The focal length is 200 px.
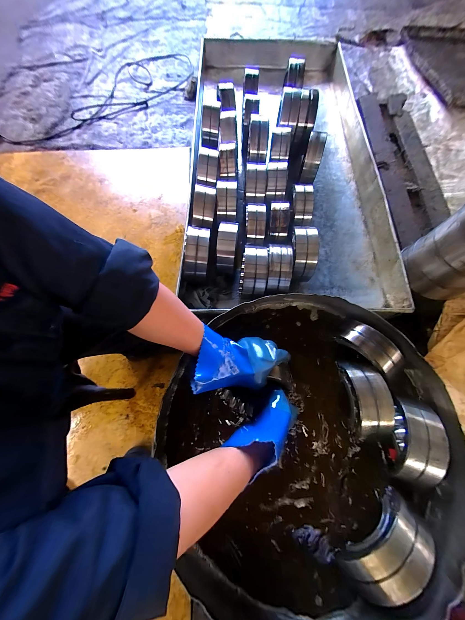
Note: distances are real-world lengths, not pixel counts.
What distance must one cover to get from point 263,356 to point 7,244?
35.9 cm

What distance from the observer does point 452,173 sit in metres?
0.922

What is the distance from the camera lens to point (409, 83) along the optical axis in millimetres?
1013

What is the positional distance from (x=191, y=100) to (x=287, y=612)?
74.93 inches

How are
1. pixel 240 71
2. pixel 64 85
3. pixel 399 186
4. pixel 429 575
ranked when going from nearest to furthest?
pixel 429 575 < pixel 399 186 < pixel 240 71 < pixel 64 85

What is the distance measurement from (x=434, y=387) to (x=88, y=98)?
197.1cm

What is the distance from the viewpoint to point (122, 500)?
0.636 ft

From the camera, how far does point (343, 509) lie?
37.3 cm

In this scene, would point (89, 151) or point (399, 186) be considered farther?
point (89, 151)

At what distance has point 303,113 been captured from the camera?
69.8 cm

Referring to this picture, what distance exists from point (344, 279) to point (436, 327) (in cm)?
32.3

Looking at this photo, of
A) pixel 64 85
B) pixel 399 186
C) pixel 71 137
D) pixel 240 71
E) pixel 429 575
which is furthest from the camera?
pixel 64 85

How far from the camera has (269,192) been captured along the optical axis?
685mm

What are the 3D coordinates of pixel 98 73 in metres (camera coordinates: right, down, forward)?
(-0.900, -1.574, 1.372)

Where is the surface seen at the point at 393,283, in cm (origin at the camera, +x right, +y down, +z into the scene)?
(49.9, -8.1, 62.9)

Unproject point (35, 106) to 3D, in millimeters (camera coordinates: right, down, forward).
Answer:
(-1112, -1141, 1153)

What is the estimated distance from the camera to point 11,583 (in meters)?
0.121

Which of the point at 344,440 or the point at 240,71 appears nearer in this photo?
the point at 344,440

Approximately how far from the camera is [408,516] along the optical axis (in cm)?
34.6

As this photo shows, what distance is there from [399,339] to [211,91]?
4.573ft

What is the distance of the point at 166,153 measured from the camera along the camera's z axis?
1058 millimetres

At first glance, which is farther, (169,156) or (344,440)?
(169,156)

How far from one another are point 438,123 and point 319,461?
1.559 metres
